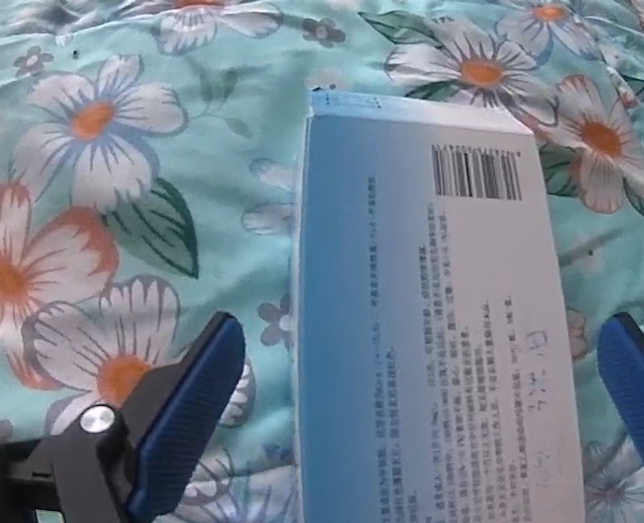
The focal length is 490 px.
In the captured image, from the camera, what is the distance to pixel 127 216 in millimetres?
150

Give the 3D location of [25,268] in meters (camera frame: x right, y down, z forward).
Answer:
(-0.098, 0.006, 0.140)

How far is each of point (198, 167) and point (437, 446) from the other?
0.368 feet

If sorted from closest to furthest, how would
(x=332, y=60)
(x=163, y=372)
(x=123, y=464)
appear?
(x=123, y=464) → (x=163, y=372) → (x=332, y=60)

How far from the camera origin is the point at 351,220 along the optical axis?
0.412 feet

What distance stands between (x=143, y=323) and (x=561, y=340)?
0.390 ft

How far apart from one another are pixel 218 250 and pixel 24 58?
0.122 metres

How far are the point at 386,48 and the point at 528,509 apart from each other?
173mm

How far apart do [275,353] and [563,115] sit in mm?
150

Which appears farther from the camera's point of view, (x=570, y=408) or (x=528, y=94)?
(x=528, y=94)

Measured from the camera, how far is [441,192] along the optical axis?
130mm

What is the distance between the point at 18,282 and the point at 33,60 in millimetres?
92

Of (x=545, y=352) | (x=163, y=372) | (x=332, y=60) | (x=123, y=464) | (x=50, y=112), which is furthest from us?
(x=332, y=60)

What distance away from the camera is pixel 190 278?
147 mm

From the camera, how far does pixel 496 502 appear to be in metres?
0.104

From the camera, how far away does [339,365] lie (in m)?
0.113

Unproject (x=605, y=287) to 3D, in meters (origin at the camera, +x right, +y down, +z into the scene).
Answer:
(0.105, 0.013, 0.161)

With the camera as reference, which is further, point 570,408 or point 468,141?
point 468,141

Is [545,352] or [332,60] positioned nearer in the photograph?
[545,352]

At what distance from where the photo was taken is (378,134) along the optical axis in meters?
0.135

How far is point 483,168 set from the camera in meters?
0.134

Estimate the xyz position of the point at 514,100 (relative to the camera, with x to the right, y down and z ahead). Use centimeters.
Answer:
(7.8, -6.6, 18.3)

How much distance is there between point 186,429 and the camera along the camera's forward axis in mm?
90
